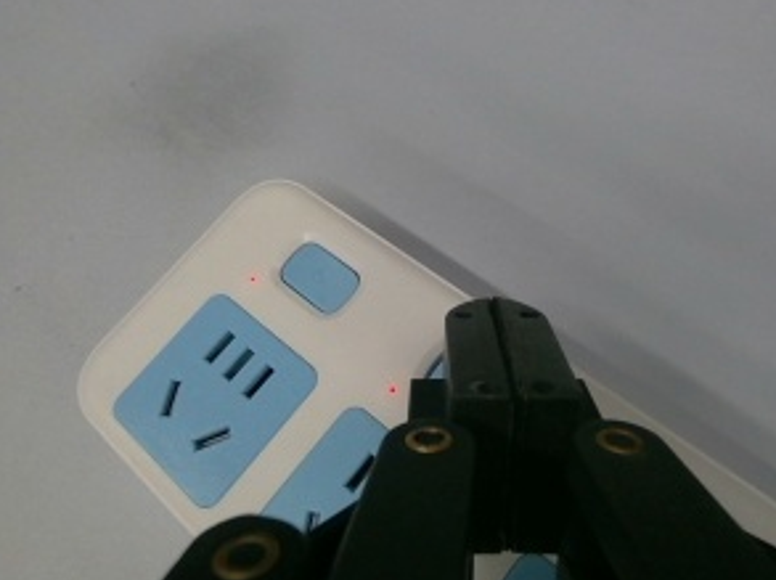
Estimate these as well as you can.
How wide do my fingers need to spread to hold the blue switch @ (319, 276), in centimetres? Looks like 1.1 centimetres.
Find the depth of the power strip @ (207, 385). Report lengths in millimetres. The camera is 119 millimetres from the power strip @ (207, 385).
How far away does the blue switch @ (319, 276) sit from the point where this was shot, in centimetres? Around 12.4 centimetres.
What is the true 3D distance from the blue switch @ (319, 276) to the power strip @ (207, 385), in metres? Straight line: 0.032 metres.
